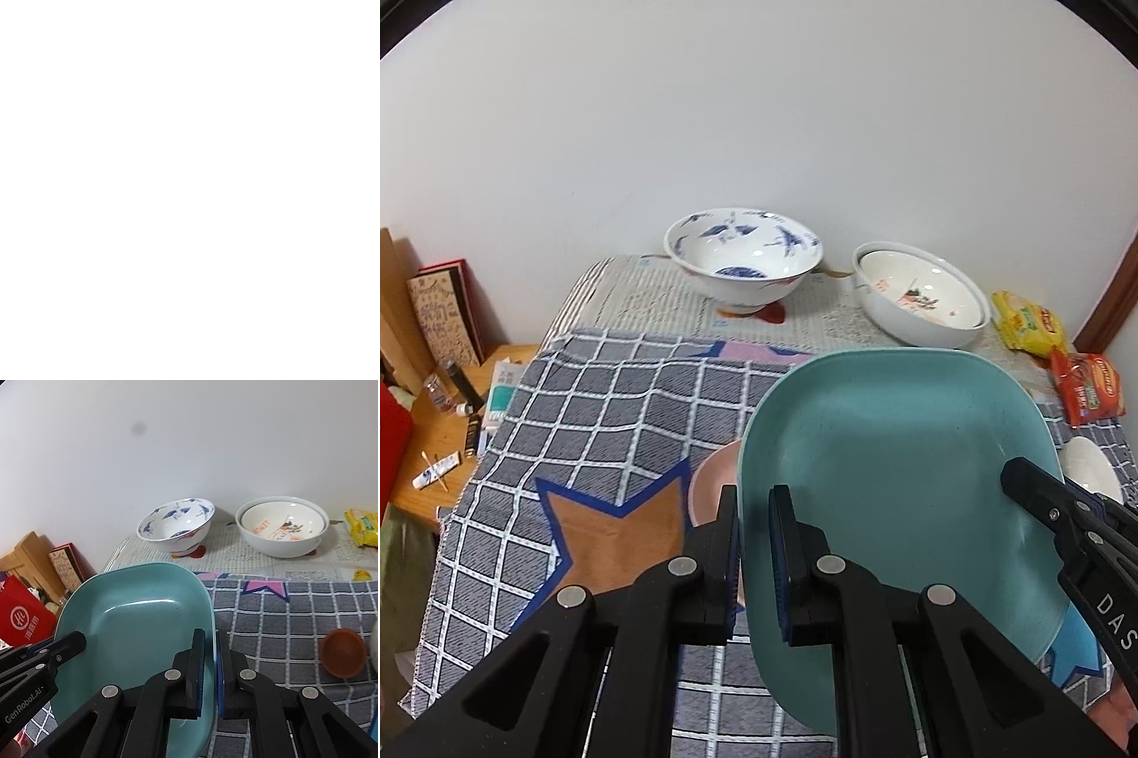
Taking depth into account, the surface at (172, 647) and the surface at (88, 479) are five hundred ninety-three millimetres apart.
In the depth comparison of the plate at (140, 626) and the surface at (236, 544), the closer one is the plate at (140, 626).
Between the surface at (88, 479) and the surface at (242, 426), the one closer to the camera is the surface at (242, 426).
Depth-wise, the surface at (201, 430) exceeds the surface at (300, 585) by seventy-seven millimetres.
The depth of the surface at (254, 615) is two hundred ninety-six millimetres.
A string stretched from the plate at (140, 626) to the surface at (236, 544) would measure three hundred forty millimetres.
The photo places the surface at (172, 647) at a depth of one hundred thirty-seven millimetres.
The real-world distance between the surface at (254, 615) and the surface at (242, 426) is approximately three hundred ninety-seven millimetres.
